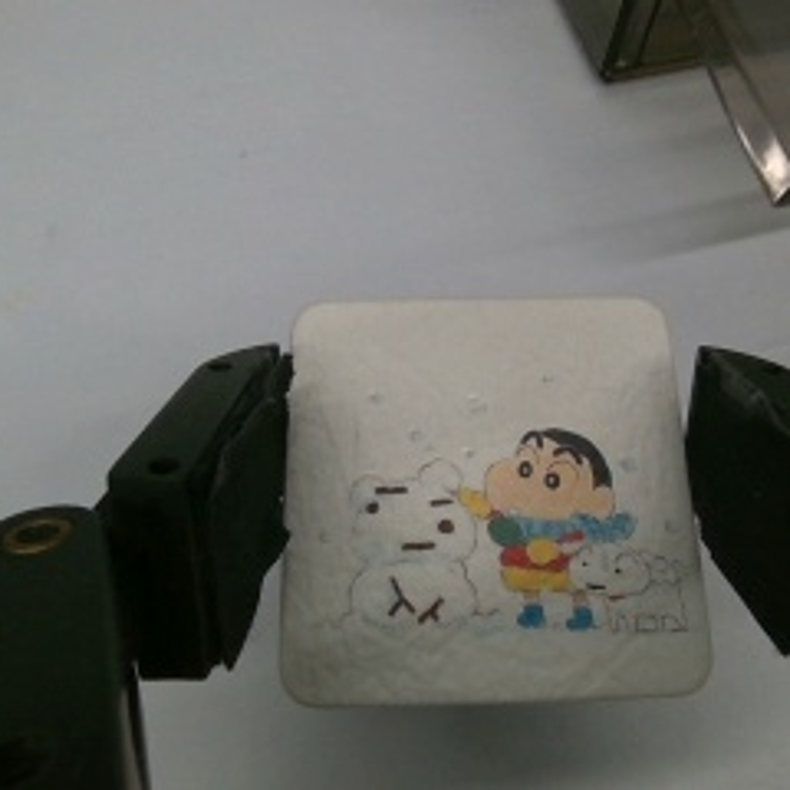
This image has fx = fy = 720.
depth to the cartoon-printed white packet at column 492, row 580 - 8.6 centimetres
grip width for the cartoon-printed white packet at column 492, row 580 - 5.1 centimetres
